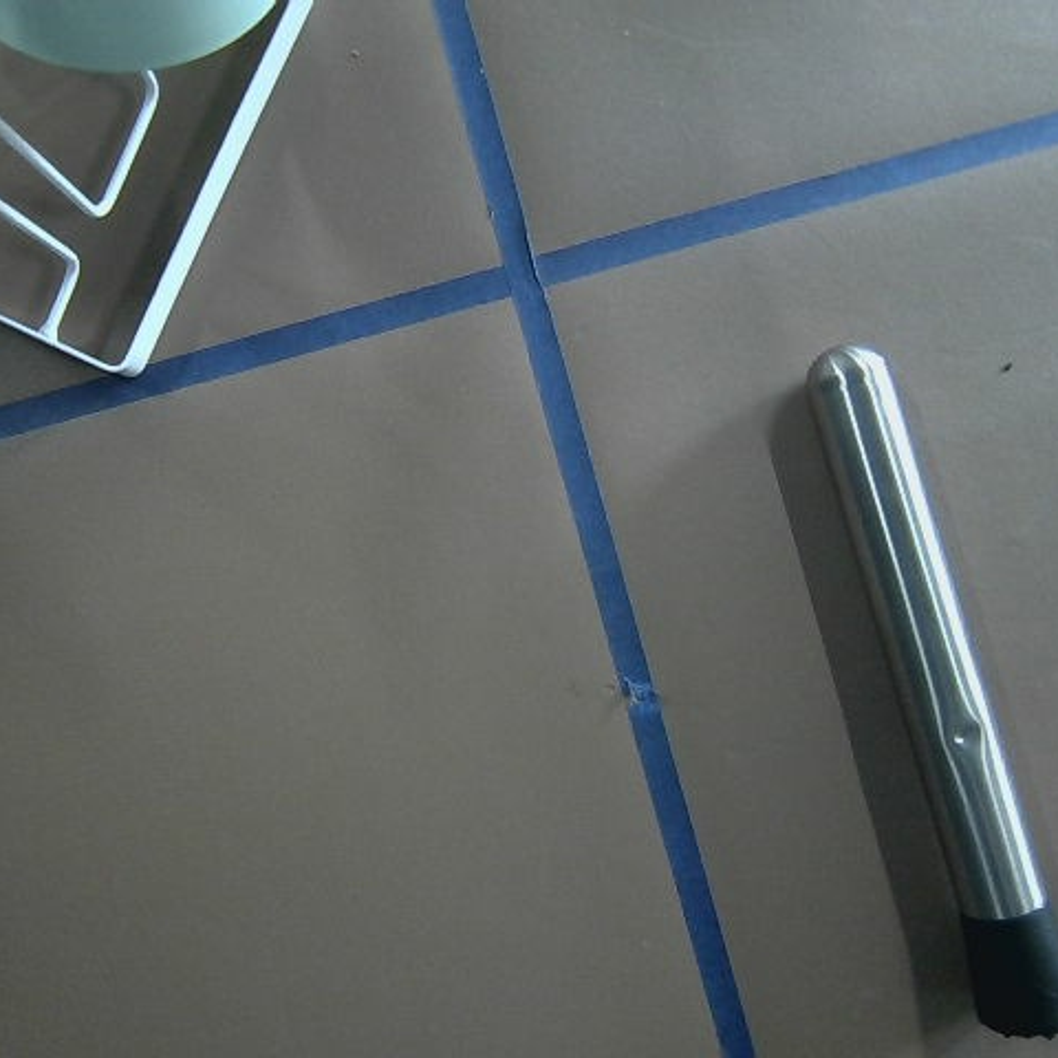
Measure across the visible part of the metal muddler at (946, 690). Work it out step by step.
Real span ≈ 2.4 cm
Endpoints: (901, 705), (983, 680)
Span in pixels = sqrt((983 - 901)^2 + (705 - 680)^2) = 86 px
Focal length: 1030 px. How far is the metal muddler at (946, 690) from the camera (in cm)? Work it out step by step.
Depth = focal length * real span / span in pixels = 1030 * 2.4 / 86 = 28.7 cm
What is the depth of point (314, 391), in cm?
31.4
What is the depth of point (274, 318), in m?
0.314
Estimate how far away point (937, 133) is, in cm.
31.4
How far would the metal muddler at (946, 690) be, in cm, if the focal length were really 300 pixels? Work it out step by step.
Depth = focal length * real span / span in pixels = 300 * 2.4 / 86 = 8.4 cm
